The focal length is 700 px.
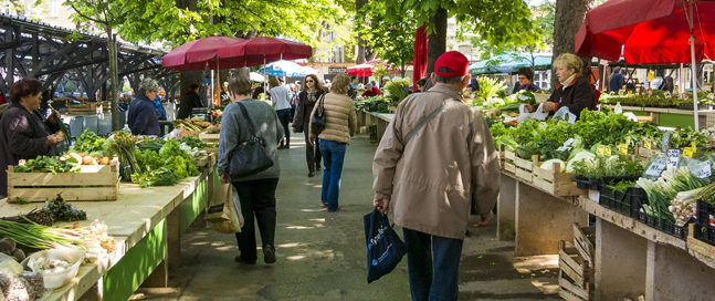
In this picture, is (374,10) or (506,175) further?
(374,10)

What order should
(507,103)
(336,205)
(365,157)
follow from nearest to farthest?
(336,205) < (507,103) < (365,157)

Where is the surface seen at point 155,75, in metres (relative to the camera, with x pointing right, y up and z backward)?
(-8.88, 3.28, -30.91)

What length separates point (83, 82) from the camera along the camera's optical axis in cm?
2245

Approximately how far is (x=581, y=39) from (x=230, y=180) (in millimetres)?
3769

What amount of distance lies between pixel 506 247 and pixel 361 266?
1.55 metres

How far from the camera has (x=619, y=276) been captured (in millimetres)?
4867

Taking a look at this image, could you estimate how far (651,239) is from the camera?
4094 millimetres

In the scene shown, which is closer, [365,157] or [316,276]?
[316,276]

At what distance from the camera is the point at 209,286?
5.74m

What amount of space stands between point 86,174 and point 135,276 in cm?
99

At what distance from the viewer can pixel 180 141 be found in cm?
811

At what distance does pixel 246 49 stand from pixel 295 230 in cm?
464

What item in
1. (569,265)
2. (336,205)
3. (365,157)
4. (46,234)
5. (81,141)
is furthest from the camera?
(365,157)

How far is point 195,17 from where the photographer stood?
51.4ft

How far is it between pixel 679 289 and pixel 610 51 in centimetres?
453

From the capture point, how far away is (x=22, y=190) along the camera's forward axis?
4.99 m

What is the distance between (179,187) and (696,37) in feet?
18.7

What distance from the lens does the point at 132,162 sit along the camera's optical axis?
20.3 feet

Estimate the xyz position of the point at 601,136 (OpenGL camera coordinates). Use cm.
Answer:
(219, 12, -632)

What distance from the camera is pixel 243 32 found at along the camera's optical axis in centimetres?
2288

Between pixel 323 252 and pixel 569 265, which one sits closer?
pixel 569 265

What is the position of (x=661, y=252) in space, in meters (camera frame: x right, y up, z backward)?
(1.79, -0.60, -4.15)
